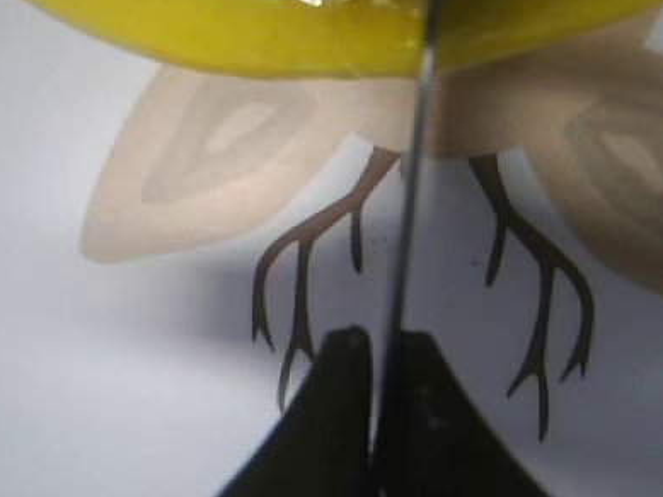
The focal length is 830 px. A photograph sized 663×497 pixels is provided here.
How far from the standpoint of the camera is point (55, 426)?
0.18 meters

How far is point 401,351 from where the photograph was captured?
11.0 centimetres

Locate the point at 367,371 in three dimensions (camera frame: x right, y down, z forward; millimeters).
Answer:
(4, 15, 105)

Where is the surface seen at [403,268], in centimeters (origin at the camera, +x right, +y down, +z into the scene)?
(1.4, 0.4, 16.9)

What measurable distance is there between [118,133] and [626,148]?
101mm

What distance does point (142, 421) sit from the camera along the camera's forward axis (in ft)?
0.59

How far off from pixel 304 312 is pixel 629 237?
0.219 ft

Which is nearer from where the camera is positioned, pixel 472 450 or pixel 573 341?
pixel 472 450

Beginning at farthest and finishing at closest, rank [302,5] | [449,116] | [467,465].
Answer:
[449,116], [302,5], [467,465]

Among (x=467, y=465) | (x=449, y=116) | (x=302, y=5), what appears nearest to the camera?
(x=467, y=465)

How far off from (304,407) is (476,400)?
83 millimetres

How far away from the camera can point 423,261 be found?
6.63 inches

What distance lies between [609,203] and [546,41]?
1.56 inches

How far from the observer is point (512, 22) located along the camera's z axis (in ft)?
0.44

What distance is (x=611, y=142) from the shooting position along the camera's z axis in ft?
0.53

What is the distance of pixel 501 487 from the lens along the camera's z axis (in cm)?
8.0

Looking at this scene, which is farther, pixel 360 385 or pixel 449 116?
pixel 449 116

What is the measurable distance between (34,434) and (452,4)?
12.4cm

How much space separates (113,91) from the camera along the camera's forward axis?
0.553 ft

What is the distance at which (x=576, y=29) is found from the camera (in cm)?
13.8

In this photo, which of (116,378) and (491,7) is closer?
(491,7)

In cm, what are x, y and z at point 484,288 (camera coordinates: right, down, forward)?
(3.1, 0.8, 16.8)

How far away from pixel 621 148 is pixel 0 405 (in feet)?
0.45
